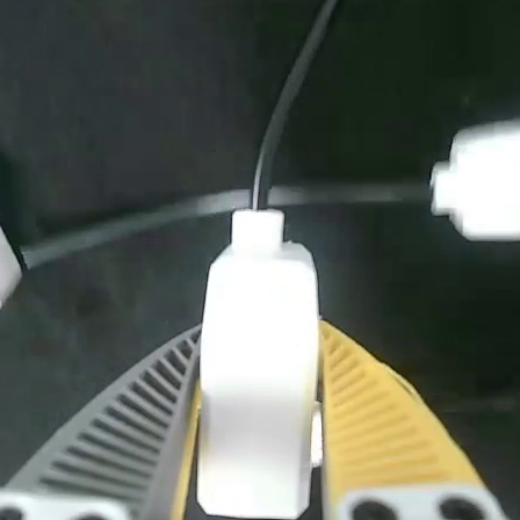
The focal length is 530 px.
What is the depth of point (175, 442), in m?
0.093
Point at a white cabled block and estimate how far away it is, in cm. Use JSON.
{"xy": [254, 392], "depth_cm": 10.8}
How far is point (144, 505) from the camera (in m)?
0.077
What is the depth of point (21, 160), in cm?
16.5
